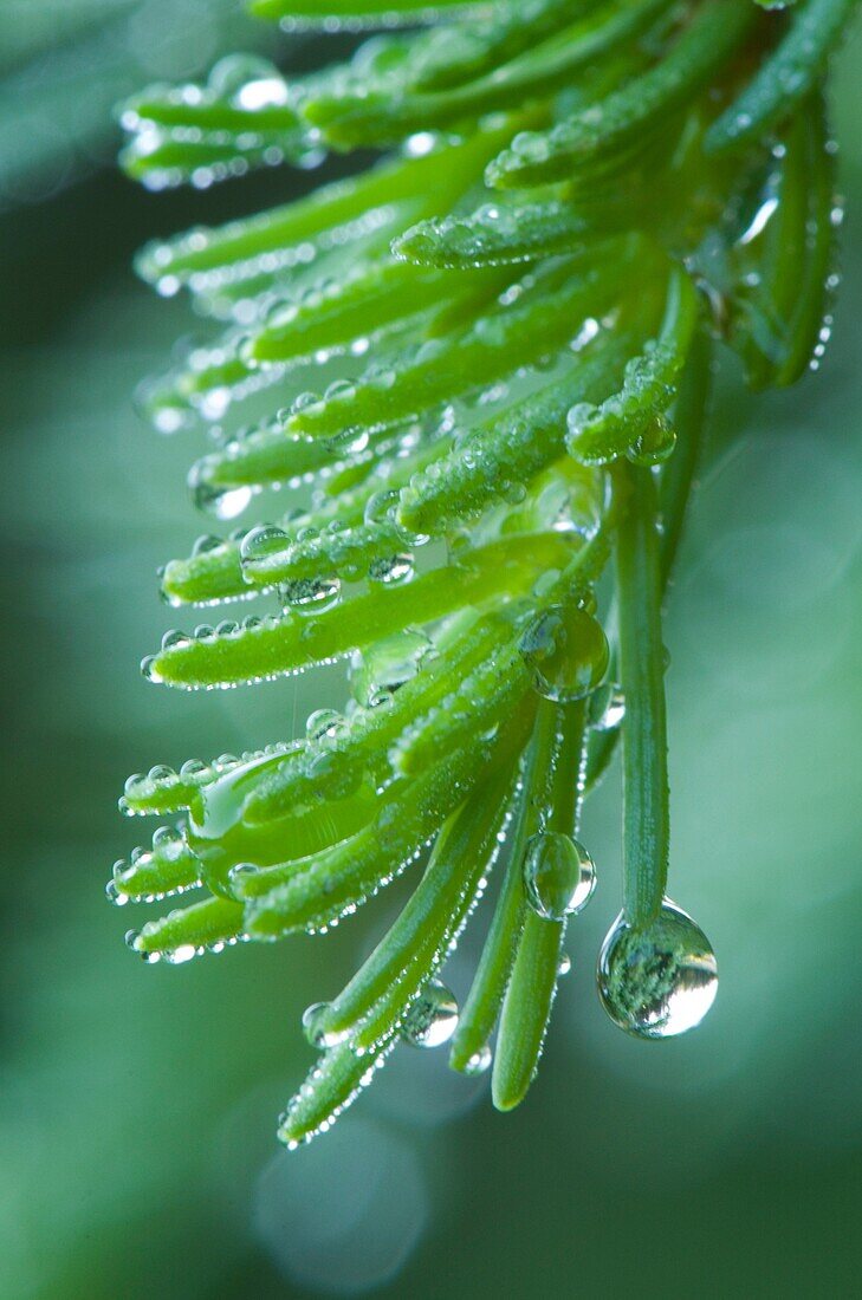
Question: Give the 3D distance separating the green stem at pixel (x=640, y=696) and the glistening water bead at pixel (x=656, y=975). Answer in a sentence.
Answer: The green stem at pixel (x=640, y=696) and the glistening water bead at pixel (x=656, y=975) are 0.7 centimeters apart.

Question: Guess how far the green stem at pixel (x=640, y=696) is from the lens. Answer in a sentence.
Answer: The scene depth at the green stem at pixel (x=640, y=696) is 4.6 centimeters.

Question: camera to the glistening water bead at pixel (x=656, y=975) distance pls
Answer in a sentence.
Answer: The z-distance from the camera to the glistening water bead at pixel (x=656, y=975) is 4.7 centimeters.

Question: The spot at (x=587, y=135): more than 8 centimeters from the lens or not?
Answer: nope

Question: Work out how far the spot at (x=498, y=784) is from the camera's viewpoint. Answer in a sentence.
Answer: The spot at (x=498, y=784) has a depth from the camera of 4.5 centimeters.

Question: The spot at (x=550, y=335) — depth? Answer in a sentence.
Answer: In camera coordinates, the spot at (x=550, y=335) has a depth of 4.9 centimeters.

